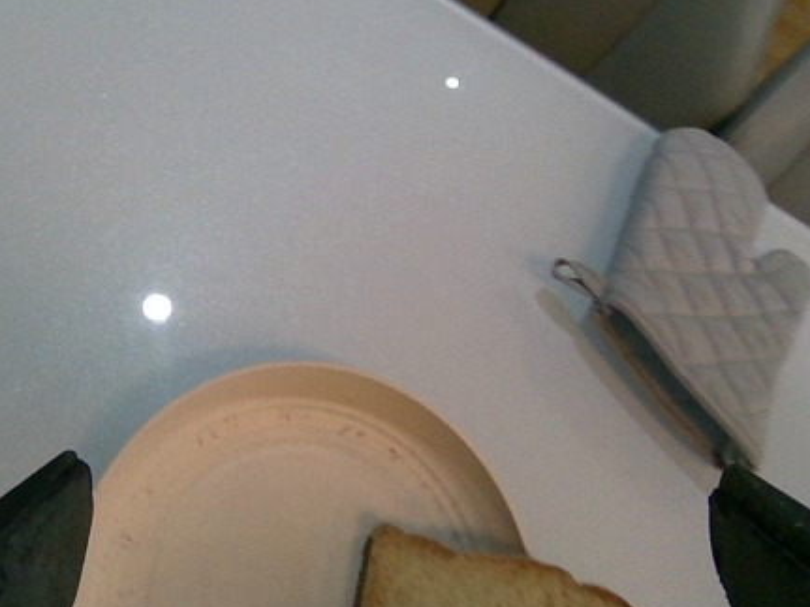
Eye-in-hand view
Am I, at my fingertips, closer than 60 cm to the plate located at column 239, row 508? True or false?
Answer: True.
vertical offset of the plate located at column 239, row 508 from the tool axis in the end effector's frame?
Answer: Down by 18.0 cm.
